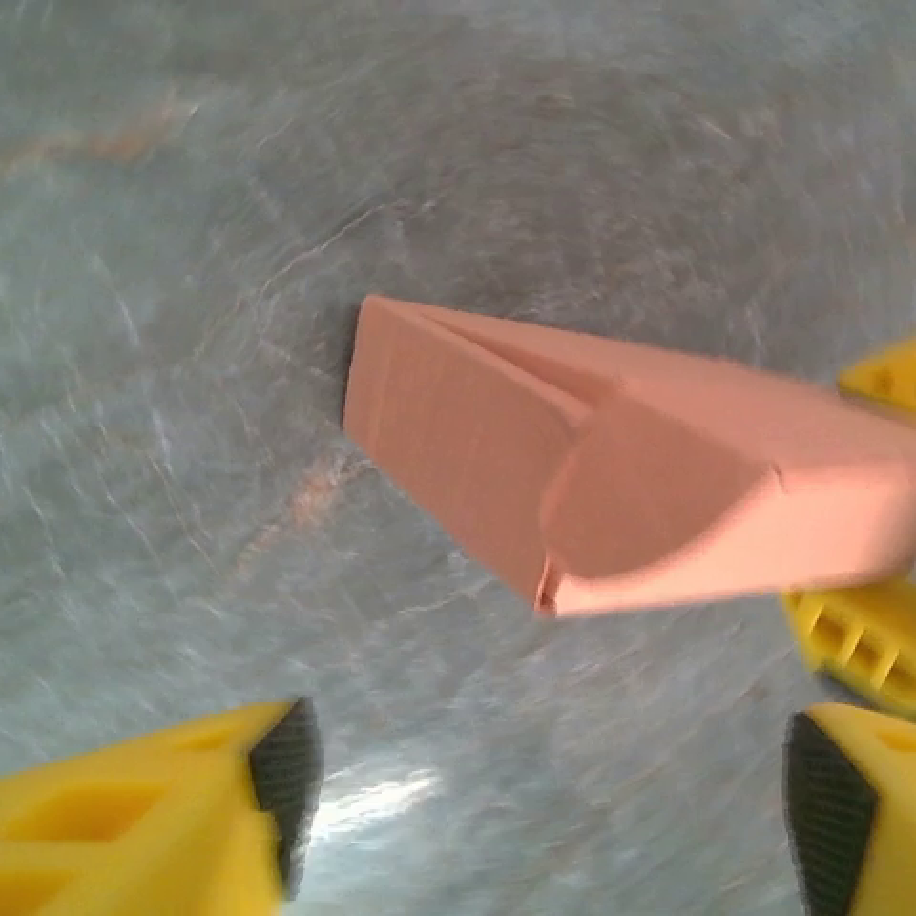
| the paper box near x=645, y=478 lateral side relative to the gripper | Right |
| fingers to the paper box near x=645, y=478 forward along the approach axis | 41 millimeters |
